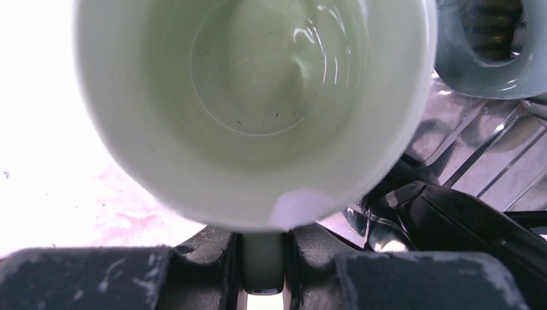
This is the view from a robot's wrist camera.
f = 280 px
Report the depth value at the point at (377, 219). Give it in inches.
7.1

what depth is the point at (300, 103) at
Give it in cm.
14.4

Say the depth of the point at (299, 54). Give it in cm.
14.0

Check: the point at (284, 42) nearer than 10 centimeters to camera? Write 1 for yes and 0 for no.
0

